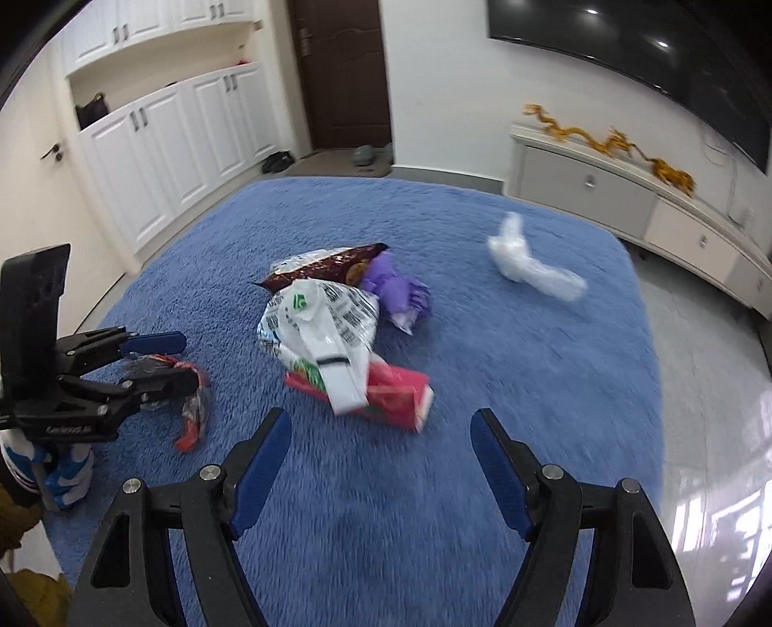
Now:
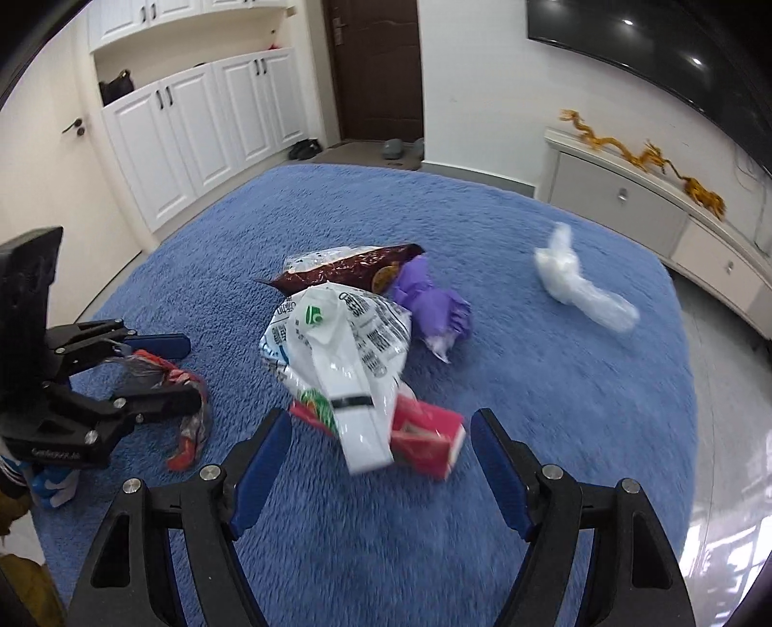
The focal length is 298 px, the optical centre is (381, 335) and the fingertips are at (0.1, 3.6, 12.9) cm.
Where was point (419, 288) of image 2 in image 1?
[385, 277]
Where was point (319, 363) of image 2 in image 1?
[306, 337]
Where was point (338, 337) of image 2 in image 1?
[319, 316]
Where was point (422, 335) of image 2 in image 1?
[388, 315]
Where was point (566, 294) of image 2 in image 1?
[516, 273]
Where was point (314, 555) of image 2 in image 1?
[312, 508]
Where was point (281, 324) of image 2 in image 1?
[273, 314]
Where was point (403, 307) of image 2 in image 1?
[371, 293]
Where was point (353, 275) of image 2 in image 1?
[330, 272]
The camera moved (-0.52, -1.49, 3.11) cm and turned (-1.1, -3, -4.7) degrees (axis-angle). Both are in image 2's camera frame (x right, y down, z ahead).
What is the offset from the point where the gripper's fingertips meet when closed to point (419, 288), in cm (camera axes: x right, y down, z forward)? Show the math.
Match in image 1: (385, 277)
Lens distortion: small
Corrected for the turn = (385, 277) rotated by (1.1, 3, 4.7) degrees = (406, 272)
Shift in y = 272 - 288 = -16 px
Pixels from centre = 272 - 335 = -63 px
Depth = (focal length · move down - pixels from centre · move ahead) / shift = (298 · (-1.49) - (-63) · 3.11) / (-16) = (-444.02 - (-195.93)) / (-16) = -248.09 / (-16) = 15.5 cm
Right of the camera = (x - centre x) · depth / focal length = (419 - 381) · 15.5 / 298 = 2.0 cm
Down from the camera = (y - centre y) · depth / focal length = (288 - 335) · 15.5 / 298 = -2.4 cm
From the fingertips = (right, down, depth) - fingertips = (2.0, -2.4, 15.5) - (0.1, 3.6, 12.9) = (1.9, -6.0, 2.6) cm
Between the fingers? no
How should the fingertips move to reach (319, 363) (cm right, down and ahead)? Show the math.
Match in image 1: (306, 337)
Lens distortion: small
Corrected for the turn = (306, 337) rotated by (1.1, 3, 4.7) degrees = (323, 326)
Shift in y = 326 - 363 = -37 px
Pixels from centre = 326 - 335 = -9 px
Depth = (focal length · move down - pixels from centre · move ahead) / shift = (298 · (-1.49) - (-9) · 3.11) / (-37) = (-444.02 - (-27.99)) / (-37) = -416.03 / (-37) = 11.2 cm
Right of the camera = (x - centre x) · depth / focal length = (319 - 381) · 11.2 / 298 = -2.3 cm
Down from the camera = (y - centre y) · depth / focal length = (363 - 335) · 11.2 / 298 = 1.1 cm
From the fingertips = (right, down, depth) - fingertips = (-2.3, 1.1, 11.2) - (0.1, 3.6, 12.9) = (-2.4, -2.5, -1.7) cm
Between the fingers? no
